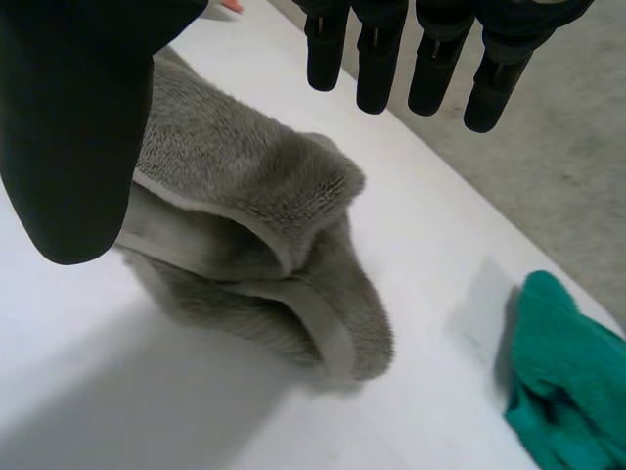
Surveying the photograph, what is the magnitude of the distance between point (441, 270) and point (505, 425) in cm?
15.1

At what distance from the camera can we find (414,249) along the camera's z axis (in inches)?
15.62

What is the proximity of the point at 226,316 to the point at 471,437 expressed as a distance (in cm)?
19.8

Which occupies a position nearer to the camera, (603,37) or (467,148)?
(603,37)

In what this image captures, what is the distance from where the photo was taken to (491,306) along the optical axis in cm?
40.6

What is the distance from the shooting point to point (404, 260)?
0.372 metres

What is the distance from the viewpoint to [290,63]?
0.574 meters

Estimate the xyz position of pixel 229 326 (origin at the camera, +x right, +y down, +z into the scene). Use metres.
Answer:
(-0.042, 0.050, 0.204)

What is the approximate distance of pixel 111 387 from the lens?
168 millimetres

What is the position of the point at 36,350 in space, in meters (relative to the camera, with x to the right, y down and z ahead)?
(-0.116, 0.050, 0.162)

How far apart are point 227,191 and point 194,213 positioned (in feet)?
0.163

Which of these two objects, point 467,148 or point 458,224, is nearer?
point 458,224

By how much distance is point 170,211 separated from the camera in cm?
23.3

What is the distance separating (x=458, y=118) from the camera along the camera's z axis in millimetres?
661

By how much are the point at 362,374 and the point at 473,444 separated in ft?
0.413

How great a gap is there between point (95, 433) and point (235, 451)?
61mm

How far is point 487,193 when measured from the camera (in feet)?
2.222

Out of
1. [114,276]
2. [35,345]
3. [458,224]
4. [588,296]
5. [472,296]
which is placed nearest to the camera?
[35,345]

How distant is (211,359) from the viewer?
0.657 feet

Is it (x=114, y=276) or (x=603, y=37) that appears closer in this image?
(x=114, y=276)

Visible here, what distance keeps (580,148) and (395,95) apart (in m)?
0.307

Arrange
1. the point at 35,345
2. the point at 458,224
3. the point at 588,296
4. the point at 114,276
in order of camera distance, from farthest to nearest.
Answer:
1. the point at 588,296
2. the point at 458,224
3. the point at 114,276
4. the point at 35,345

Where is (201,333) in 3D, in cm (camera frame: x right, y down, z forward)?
(-5.8, 5.4, 20.6)
